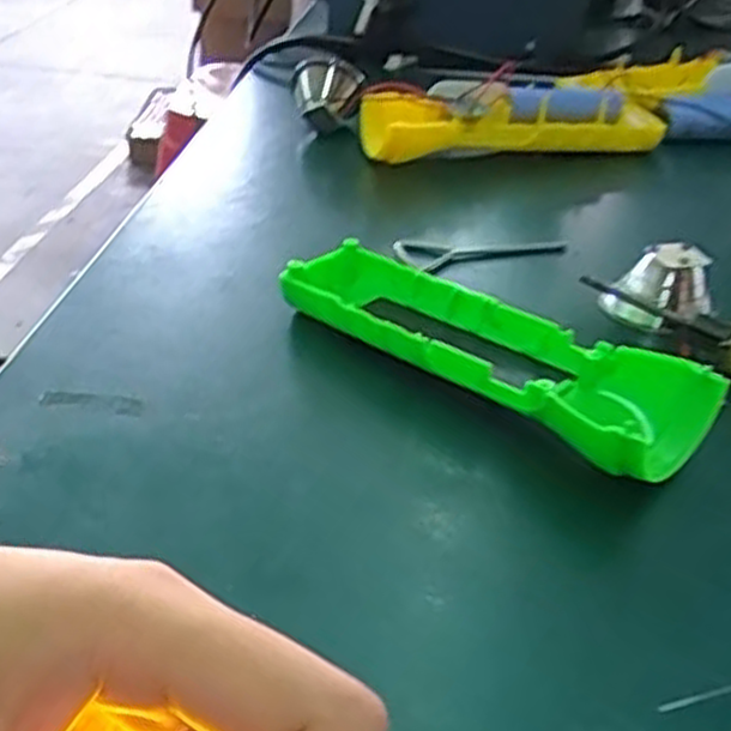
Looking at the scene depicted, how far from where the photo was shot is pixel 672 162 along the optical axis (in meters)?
0.545

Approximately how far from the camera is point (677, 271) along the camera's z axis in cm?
37.5

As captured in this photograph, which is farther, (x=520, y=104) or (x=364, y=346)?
(x=520, y=104)

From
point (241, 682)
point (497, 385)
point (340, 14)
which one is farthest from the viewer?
point (340, 14)

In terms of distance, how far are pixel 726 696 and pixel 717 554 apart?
0.055 m

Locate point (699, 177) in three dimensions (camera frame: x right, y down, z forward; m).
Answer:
(0.180, -0.099, 0.536)

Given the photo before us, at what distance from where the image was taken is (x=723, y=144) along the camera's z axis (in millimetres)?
570

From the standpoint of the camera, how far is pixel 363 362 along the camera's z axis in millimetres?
349

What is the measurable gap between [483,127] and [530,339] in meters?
0.210

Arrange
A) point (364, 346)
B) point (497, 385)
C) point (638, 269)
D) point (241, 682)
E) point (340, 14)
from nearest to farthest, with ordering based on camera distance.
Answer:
point (241, 682), point (497, 385), point (364, 346), point (638, 269), point (340, 14)

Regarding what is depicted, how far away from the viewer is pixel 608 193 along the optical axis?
0.487 meters

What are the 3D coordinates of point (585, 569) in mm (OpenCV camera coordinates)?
(63, 60, 262)

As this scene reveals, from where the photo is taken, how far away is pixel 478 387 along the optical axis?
1.024 feet

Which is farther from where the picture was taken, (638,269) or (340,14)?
(340,14)

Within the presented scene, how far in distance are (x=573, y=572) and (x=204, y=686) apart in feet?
0.517

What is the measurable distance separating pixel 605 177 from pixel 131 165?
7.018 feet

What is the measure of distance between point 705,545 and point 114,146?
8.548 feet

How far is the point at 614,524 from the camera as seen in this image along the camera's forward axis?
279mm

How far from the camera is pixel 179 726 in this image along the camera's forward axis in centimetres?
13.4

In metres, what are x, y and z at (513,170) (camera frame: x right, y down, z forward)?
(0.079, -0.103, 0.525)

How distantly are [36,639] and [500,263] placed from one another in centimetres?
33.5

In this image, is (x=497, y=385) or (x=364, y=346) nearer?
(x=497, y=385)

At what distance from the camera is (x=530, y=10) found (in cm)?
69.7
